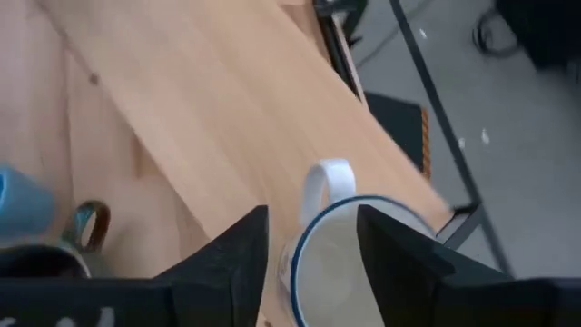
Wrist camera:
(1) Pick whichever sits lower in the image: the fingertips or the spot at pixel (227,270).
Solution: the spot at pixel (227,270)
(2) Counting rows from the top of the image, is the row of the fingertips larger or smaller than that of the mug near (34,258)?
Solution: smaller
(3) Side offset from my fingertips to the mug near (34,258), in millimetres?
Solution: left 231 mm
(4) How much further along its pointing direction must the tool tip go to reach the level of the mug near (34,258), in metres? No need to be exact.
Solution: 0.11 m
